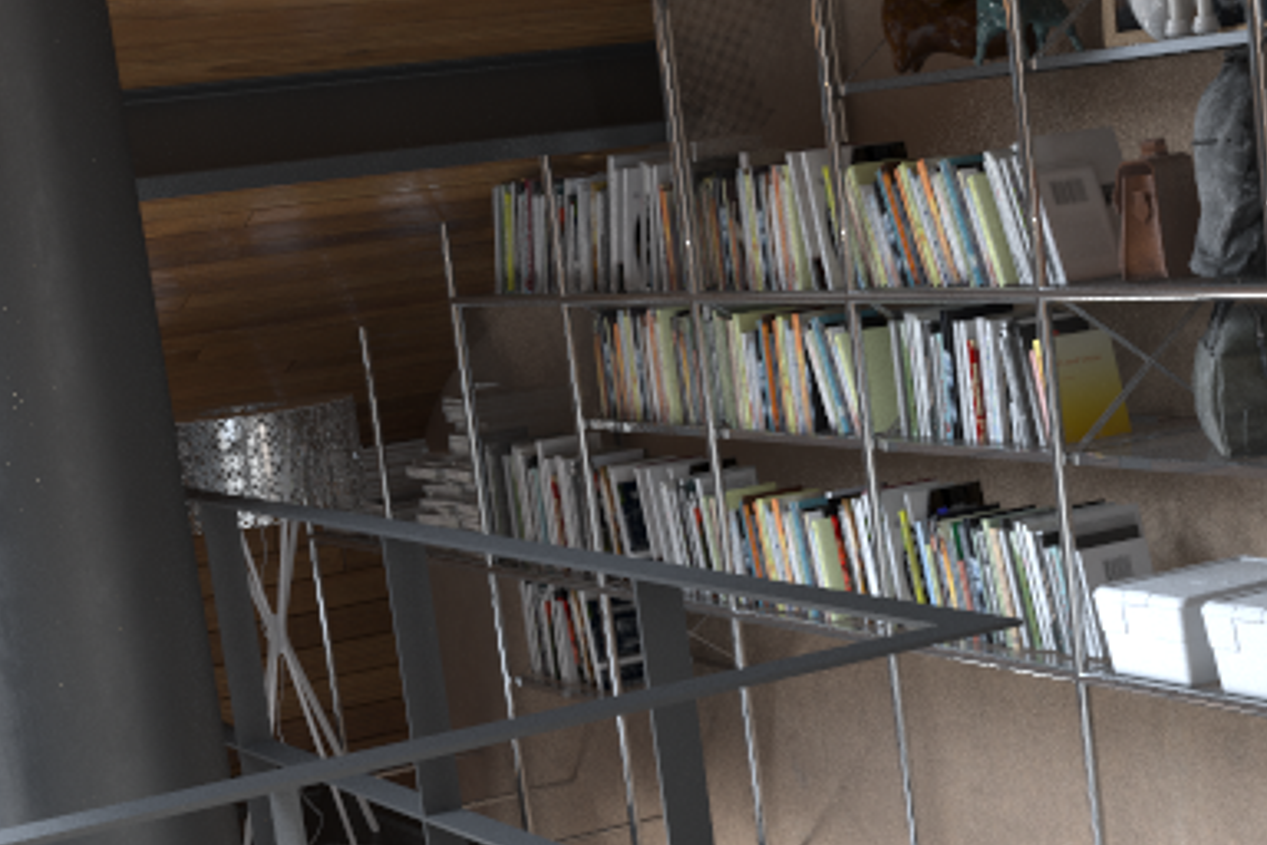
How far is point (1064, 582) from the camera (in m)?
4.655
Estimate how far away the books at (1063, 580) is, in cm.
467.6
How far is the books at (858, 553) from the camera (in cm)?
511.0
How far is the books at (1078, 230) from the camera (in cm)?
440.8
